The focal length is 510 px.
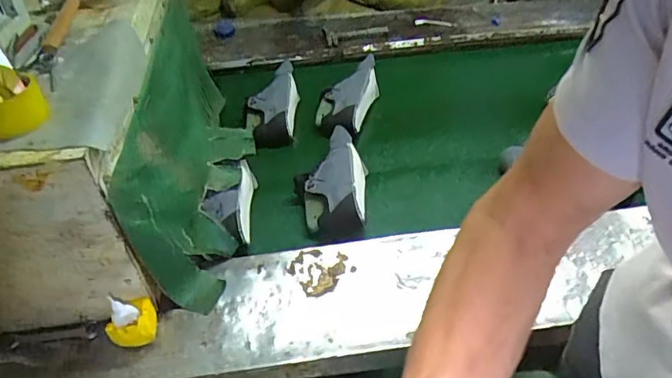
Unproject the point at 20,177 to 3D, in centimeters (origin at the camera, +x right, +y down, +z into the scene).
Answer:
(-40.3, -1.4, 65.2)

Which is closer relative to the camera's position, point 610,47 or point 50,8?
point 610,47

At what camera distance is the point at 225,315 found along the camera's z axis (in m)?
0.862

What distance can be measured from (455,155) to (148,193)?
698mm

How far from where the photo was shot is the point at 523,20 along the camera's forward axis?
5.216ft

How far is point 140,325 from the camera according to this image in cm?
79.6

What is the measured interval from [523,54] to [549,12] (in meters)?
0.238

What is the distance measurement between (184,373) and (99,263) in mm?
214

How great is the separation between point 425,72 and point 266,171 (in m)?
0.586

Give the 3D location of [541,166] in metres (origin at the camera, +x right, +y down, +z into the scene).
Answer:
(0.151, -0.017, 0.374)

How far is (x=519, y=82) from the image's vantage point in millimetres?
1449

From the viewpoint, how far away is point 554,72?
57.63 inches

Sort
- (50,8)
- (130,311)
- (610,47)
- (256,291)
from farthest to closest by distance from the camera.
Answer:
(50,8)
(256,291)
(130,311)
(610,47)

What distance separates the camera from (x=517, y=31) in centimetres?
155.8

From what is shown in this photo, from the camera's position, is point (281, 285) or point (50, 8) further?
point (50, 8)

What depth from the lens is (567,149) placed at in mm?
348

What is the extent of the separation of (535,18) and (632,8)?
146.9cm

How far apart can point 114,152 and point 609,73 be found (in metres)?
0.660

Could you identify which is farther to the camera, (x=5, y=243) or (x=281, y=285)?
(x=281, y=285)

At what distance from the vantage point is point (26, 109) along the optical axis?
0.676 metres

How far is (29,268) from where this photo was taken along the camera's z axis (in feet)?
2.489

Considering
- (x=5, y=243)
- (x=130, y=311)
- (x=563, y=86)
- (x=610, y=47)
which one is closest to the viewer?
(x=610, y=47)

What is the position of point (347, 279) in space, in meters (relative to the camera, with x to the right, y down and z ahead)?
(0.020, 0.163, 0.915)
